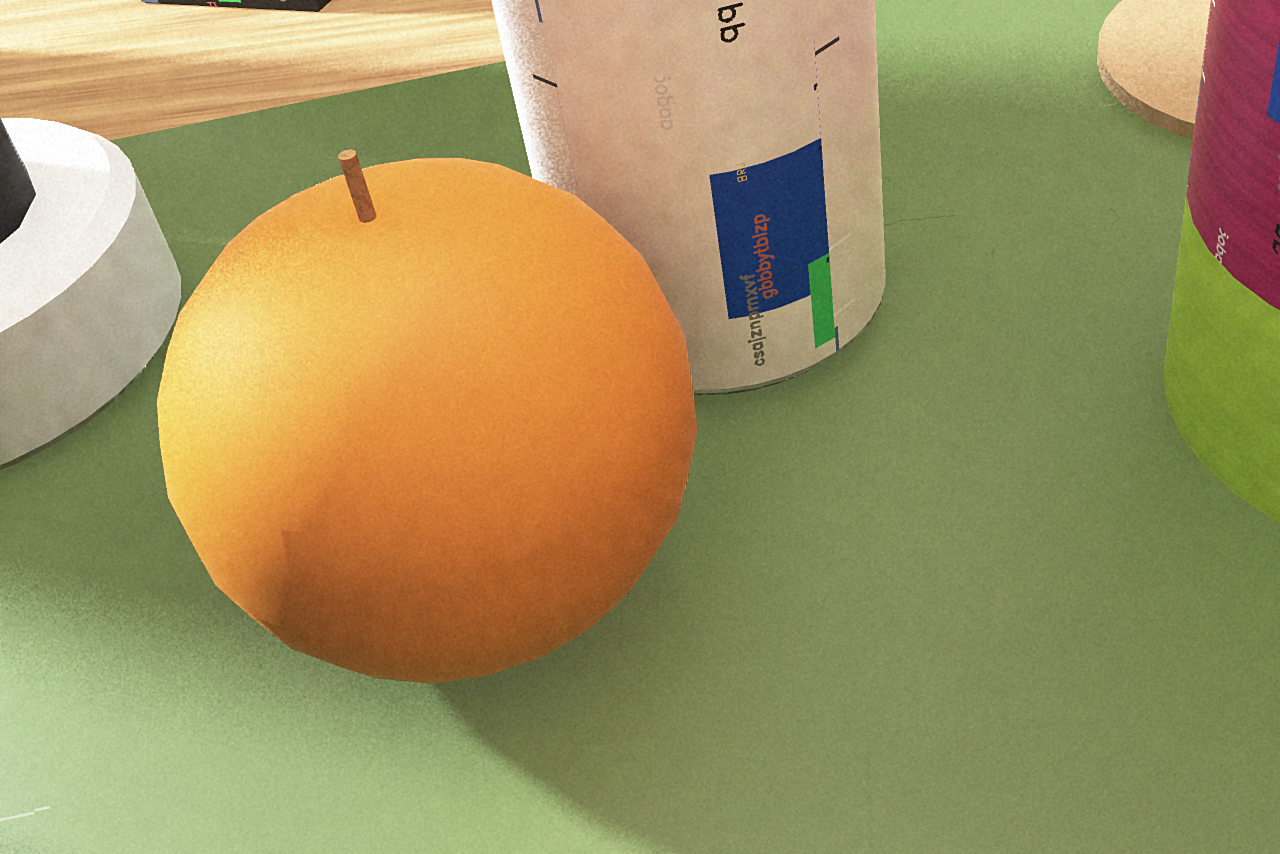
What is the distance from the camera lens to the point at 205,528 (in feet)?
0.651

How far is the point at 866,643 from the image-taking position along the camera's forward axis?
0.741 ft

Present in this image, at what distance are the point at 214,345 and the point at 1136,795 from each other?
14.2cm

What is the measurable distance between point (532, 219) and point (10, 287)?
5.12 inches

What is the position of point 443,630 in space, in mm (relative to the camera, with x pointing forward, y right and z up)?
(195, -27, -28)

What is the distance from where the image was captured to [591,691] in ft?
0.744

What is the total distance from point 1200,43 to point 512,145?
166 mm

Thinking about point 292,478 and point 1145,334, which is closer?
point 292,478

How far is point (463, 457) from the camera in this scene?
18.4cm

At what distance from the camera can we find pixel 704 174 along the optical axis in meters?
0.236

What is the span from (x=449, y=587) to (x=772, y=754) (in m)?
0.058

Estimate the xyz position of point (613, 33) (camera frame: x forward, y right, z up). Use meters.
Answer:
(0.221, -0.004, 0.061)

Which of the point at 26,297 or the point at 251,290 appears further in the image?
the point at 26,297

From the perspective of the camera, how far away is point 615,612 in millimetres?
238

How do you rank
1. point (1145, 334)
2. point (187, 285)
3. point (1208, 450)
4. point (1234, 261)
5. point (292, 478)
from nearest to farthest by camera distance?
point (292, 478)
point (1234, 261)
point (1208, 450)
point (1145, 334)
point (187, 285)

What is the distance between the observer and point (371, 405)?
0.183 meters

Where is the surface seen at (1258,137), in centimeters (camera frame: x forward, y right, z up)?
(20.0, 8.7, 4.1)

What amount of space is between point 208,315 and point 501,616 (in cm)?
5.8

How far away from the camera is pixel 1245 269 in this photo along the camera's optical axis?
213 millimetres

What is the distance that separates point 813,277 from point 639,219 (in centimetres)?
3.5

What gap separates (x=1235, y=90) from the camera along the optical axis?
202 mm

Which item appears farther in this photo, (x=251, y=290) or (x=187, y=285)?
(x=187, y=285)

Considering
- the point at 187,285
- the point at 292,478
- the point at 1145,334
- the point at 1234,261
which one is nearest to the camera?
the point at 292,478
